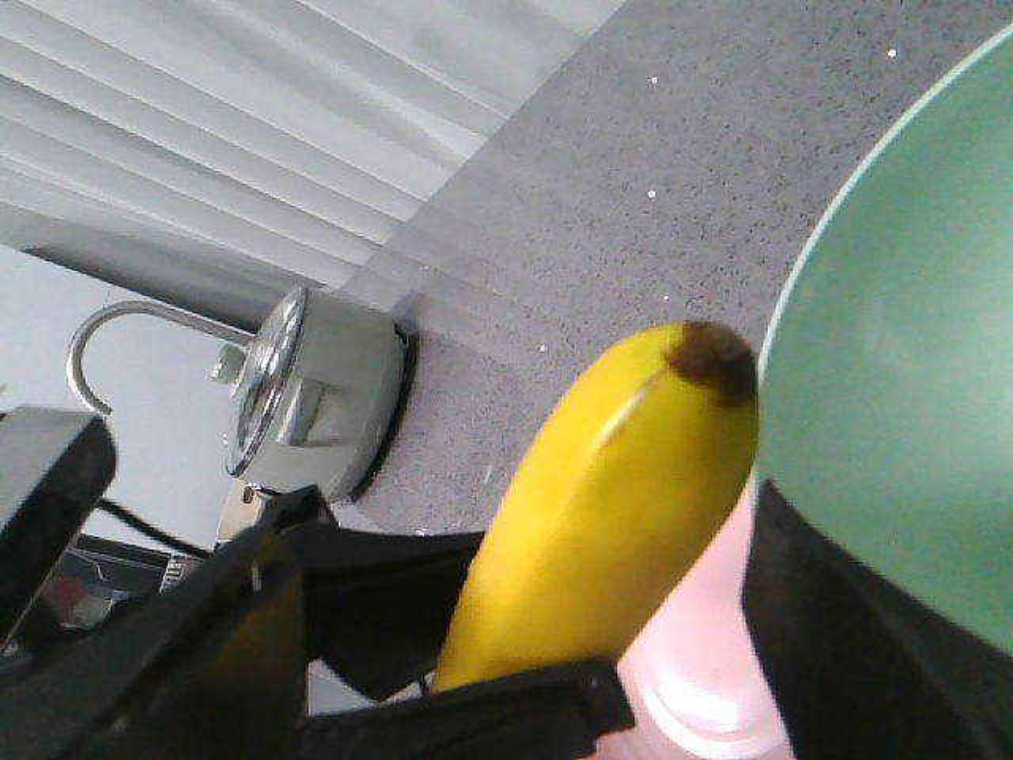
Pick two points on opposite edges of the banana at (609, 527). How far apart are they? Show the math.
Physical span ≈ 3.7 cm
Endpoints: (519, 467), (682, 576)
Span in pixels = √((682 − 519)² + (576 − 467)²) = 196 px
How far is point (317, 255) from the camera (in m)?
1.42
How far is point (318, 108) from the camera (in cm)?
98.9
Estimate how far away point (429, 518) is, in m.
0.72
